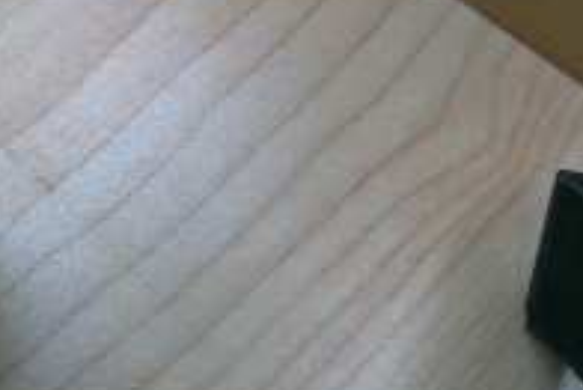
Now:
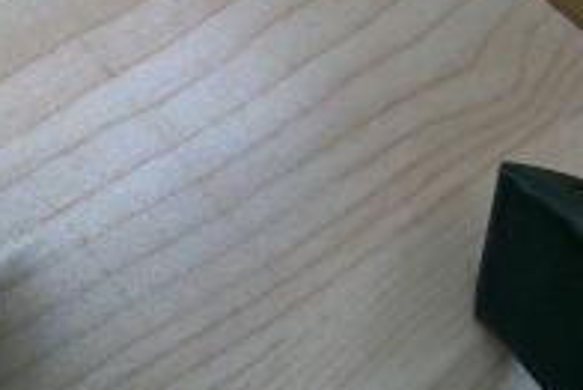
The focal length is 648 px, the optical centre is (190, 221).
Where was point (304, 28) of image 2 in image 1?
[255, 100]
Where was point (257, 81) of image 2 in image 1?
[212, 172]
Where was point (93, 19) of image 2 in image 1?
[18, 121]
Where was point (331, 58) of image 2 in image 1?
[290, 132]
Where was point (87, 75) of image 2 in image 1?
[21, 192]
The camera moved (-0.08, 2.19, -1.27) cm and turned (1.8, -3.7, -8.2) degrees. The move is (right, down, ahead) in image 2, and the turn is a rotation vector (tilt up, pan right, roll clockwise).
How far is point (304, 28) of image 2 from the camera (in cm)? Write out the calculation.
Same point in image 1: (255, 100)
Lens distortion: small
Corrected for the turn = (255, 100) rotated by (-1.8, 3.7, 8.2) degrees = (312, 133)
Shift in y = 133 - 28 = 105 px
Pixels from centre = 133 - 221 = -88 px
Depth = (focal length · move down - pixels from centre · move ahead) / shift = (648 · 2.19 - (-88) · (-1.27)) / 105 = (1419.12 - 111.76) / 105 = 1307.36 / 105 = 12.5 cm
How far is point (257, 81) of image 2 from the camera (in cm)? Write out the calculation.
Same point in image 1: (212, 172)
Lens distortion: small
Corrected for the turn = (212, 172) rotated by (-1.8, 3.7, 8.2) degrees = (259, 199)
Shift in y = 199 - 81 = 118 px
Pixels from centre = 199 - 221 = -22 px
Depth = (focal length · move down - pixels from centre · move ahead) / shift = (648 · 2.19 - (-22) · (-1.27)) / 118 = (1419.12 - 27.94) / 118 = 1391.18 / 118 = 11.8 cm
